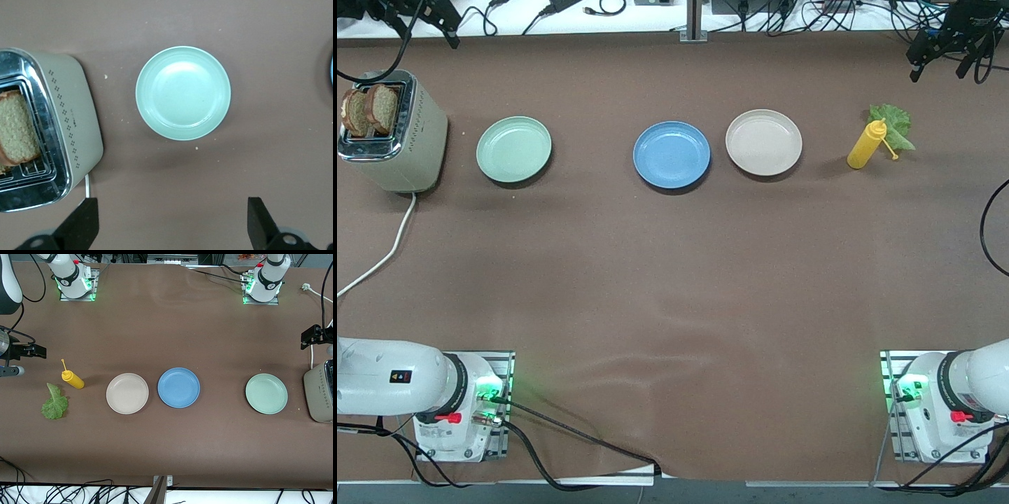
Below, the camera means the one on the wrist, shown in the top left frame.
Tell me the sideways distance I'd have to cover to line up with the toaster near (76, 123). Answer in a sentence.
The side-to-side move that centers the gripper on the toaster near (76, 123) is 189 millimetres left.
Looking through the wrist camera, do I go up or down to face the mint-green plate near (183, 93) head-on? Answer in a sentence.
In the wrist camera image, pointing straight at the mint-green plate near (183, 93) requires the gripper to move up.
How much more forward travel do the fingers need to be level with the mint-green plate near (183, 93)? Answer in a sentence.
The approach-axis offset between the TCP and the mint-green plate near (183, 93) is 394 millimetres.
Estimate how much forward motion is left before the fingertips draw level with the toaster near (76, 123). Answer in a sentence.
The along-axis distance from the fingertips to the toaster near (76, 123) works out to 282 millimetres.
